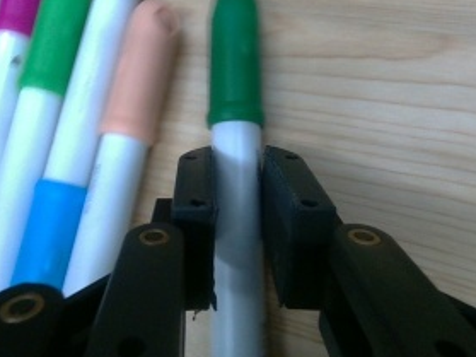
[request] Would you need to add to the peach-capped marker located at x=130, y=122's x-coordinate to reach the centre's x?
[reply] yes
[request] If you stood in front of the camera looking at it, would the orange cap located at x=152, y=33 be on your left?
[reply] no
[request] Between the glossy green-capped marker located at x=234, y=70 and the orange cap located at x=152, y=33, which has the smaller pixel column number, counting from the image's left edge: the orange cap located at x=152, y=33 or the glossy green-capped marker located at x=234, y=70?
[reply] the orange cap
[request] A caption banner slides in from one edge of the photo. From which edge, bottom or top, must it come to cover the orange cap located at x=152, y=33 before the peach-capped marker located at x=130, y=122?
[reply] top
